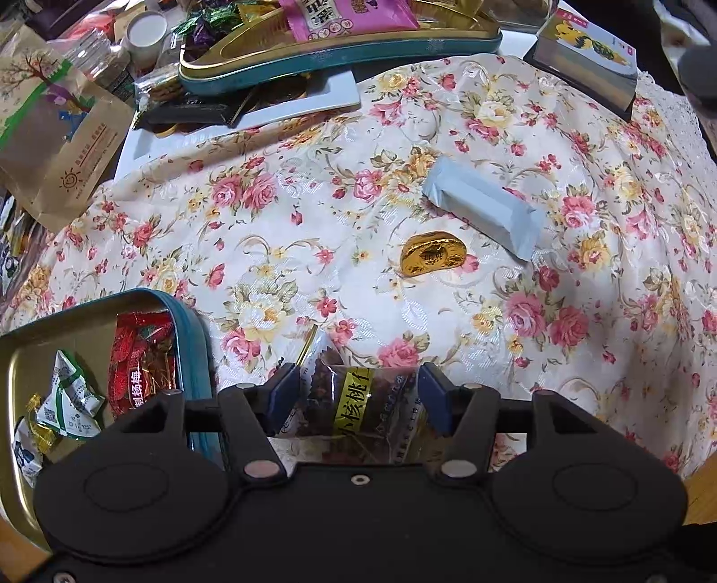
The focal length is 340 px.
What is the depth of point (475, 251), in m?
0.190
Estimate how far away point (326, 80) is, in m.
0.231
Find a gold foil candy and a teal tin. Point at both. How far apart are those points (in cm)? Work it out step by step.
Gold foil candy: at (433, 258), depth ≈ 18.2 cm
Teal tin: at (193, 332), depth ≈ 17.4 cm
Offset across the image ≈ 14.2 cm
Depth offset = 18.2 - 17.4 = 0.8 cm
Distance = √(offset across the image² + depth offset²) = √(14.2² + 0.8²) = 14.2 cm
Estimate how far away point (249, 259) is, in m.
0.205
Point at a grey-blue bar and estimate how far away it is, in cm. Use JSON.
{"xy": [484, 211], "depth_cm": 17.9}
